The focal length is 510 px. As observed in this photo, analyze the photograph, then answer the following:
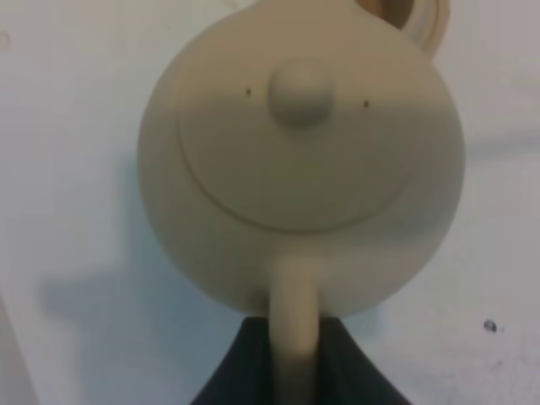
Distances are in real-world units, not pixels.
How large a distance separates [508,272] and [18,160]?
0.882 ft

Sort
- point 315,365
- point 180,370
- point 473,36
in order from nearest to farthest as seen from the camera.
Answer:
point 315,365 → point 473,36 → point 180,370

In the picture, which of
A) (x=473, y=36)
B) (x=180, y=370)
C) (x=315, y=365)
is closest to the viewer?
(x=315, y=365)

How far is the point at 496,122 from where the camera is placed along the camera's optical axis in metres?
0.228

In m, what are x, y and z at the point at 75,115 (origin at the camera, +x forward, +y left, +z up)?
(0.289, 0.108, 0.047)

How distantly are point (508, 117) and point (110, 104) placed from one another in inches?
7.88

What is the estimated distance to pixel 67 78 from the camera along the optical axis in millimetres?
288

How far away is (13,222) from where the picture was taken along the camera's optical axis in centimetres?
30.7

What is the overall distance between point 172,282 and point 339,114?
0.161 m

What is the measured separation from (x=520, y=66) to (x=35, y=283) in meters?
0.280

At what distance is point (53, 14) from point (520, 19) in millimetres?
235

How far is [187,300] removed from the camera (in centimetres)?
28.6

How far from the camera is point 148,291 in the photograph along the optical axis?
0.955 ft

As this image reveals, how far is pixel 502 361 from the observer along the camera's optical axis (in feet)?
0.792

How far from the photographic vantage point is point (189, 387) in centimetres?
29.2

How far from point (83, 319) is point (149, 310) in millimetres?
42

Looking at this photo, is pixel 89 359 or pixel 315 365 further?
pixel 89 359

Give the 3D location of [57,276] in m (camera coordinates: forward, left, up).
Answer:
(0.303, 0.124, -0.045)

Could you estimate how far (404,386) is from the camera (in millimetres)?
256

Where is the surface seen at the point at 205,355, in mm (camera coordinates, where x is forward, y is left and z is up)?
(287, 36, -87)

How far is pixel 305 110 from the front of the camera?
0.165 m

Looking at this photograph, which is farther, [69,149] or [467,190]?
[69,149]

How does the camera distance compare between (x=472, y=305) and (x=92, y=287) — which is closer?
(x=472, y=305)
